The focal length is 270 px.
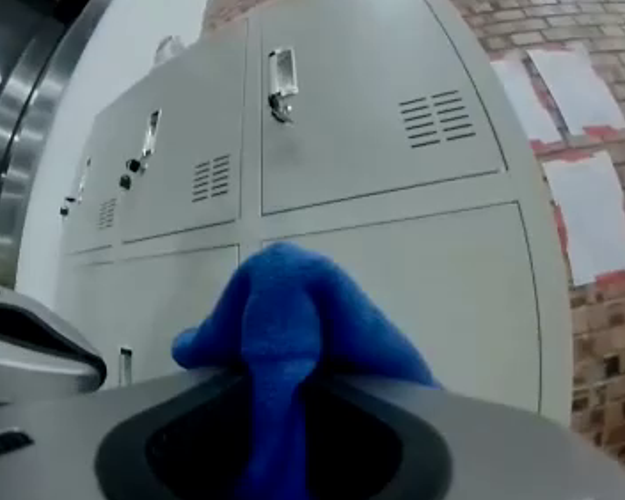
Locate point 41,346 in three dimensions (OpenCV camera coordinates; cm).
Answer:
(-18.6, 7.3, 12.9)

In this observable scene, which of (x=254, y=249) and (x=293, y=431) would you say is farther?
(x=254, y=249)

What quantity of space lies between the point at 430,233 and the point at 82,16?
47.68 inches

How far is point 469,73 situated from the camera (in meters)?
0.246

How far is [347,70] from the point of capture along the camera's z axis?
0.993 feet

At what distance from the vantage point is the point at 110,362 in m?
0.371

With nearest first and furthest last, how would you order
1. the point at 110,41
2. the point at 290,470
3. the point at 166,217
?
1. the point at 290,470
2. the point at 166,217
3. the point at 110,41

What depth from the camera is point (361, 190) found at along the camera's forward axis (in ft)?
0.888

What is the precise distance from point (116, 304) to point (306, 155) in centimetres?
39.6

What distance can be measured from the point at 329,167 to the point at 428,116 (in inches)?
4.76

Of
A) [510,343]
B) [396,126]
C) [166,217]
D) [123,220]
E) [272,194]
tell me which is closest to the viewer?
[510,343]

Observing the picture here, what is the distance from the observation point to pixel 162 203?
38.2cm

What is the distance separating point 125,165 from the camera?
454 mm

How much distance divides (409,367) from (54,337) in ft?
0.677

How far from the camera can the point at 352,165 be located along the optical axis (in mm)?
279

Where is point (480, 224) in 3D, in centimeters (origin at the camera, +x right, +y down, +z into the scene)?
(15.1, -2.1, 22.5)

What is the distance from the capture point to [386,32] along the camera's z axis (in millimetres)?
292

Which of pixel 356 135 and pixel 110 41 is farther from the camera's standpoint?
pixel 110 41

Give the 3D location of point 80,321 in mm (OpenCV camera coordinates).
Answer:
(-470, 159, 428)

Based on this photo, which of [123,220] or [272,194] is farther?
[123,220]

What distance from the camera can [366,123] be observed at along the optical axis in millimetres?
281

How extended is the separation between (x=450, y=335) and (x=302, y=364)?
0.594 feet

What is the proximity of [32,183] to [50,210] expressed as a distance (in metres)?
0.086
